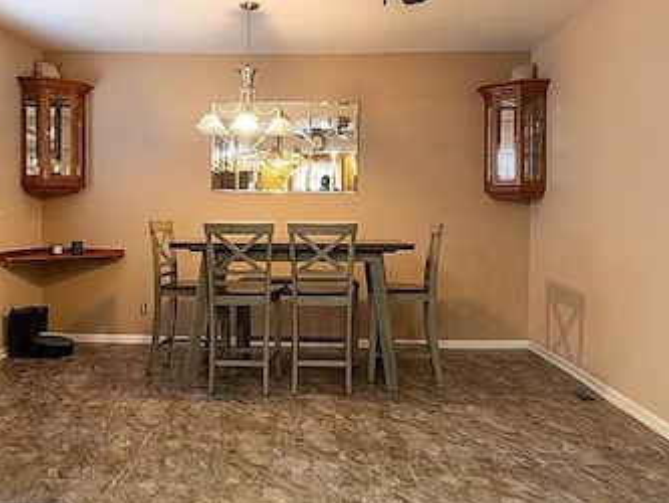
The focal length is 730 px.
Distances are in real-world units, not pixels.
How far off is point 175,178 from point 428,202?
6.96 ft

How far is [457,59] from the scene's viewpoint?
6.21 m

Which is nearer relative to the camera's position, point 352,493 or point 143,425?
point 352,493

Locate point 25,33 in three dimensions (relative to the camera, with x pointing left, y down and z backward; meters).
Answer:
(2.36, -1.67, -5.24)

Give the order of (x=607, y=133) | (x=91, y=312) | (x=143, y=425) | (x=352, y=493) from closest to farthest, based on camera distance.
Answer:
(x=352, y=493) → (x=143, y=425) → (x=607, y=133) → (x=91, y=312)

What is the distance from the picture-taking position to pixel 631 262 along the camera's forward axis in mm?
4377

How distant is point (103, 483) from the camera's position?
9.72 feet

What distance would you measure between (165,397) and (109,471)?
129cm

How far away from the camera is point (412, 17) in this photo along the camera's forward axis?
507 cm

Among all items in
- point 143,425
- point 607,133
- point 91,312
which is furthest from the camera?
point 91,312

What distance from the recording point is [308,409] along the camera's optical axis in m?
4.24

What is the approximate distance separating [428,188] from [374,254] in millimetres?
1612

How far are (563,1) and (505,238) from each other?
2.09m

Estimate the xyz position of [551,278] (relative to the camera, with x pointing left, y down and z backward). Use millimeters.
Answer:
(-1585, 193, -5778)

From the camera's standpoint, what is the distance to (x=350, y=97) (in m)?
6.14

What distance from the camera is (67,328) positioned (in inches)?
235

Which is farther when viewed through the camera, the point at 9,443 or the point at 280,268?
the point at 280,268

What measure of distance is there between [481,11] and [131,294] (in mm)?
3458

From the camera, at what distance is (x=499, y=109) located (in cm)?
594

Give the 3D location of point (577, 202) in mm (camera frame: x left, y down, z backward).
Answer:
(-1601, -339, -5203)

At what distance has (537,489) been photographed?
3.16 meters

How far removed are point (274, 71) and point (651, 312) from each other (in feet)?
11.2

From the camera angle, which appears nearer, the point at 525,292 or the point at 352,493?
the point at 352,493
